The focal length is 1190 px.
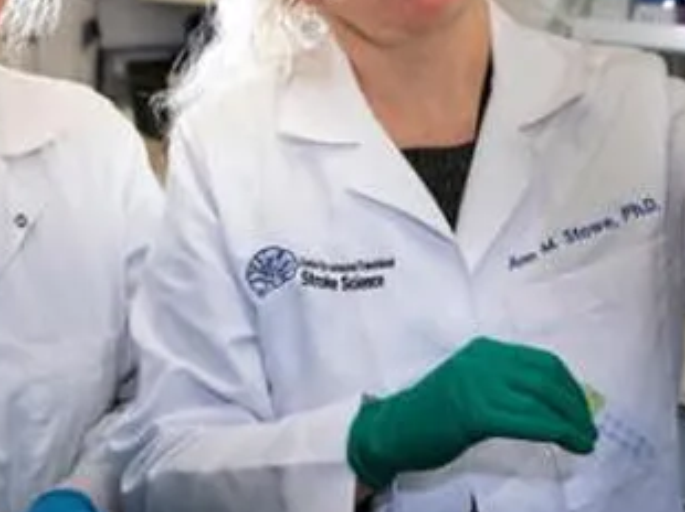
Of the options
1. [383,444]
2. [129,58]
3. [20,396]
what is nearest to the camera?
[383,444]

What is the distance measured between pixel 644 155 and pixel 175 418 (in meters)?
0.49

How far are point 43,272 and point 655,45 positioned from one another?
1252 millimetres

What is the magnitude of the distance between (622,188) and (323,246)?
0.28 m

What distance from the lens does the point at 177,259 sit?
111cm

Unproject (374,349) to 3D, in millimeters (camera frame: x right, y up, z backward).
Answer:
(29, -84, -1088)

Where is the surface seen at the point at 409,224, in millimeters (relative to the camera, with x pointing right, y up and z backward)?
(62, 30, -1102)

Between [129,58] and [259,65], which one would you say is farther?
[129,58]

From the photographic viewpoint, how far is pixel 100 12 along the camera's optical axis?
3.66 meters

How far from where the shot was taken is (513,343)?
1.06m

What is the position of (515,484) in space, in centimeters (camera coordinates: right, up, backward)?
(15, -20, -109)

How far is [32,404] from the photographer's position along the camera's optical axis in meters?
1.14

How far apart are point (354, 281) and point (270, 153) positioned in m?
0.16

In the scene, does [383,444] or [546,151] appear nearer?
[383,444]

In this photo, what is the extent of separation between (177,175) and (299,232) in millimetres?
141

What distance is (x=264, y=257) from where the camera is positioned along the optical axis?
3.59 ft

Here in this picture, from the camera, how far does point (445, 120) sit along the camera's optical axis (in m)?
1.18

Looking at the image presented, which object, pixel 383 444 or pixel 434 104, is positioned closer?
pixel 383 444

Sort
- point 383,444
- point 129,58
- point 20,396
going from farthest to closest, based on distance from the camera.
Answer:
point 129,58, point 20,396, point 383,444

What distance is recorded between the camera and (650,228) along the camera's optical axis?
43.9 inches

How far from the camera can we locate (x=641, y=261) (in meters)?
1.11

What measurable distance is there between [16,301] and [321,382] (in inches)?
12.1

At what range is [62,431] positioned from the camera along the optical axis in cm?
116
